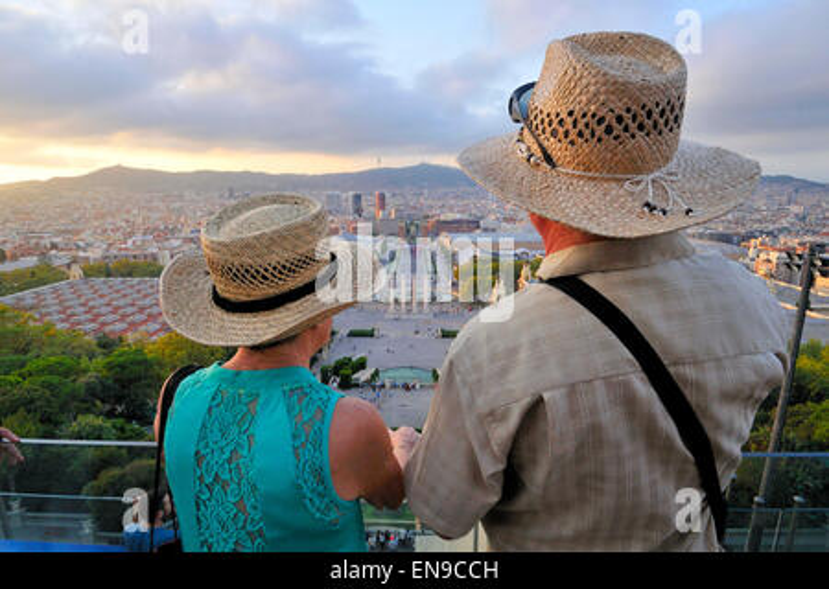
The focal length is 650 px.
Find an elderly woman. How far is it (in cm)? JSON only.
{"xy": [268, 391], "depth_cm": 93.3}
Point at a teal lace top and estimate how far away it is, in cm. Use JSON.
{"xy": [256, 464], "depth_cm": 90.0}
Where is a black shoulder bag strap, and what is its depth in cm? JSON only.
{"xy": [660, 387], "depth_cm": 82.4}
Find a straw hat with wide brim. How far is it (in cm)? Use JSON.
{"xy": [610, 144], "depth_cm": 87.9}
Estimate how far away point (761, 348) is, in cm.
88.2
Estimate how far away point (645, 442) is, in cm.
83.3
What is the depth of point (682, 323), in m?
0.842
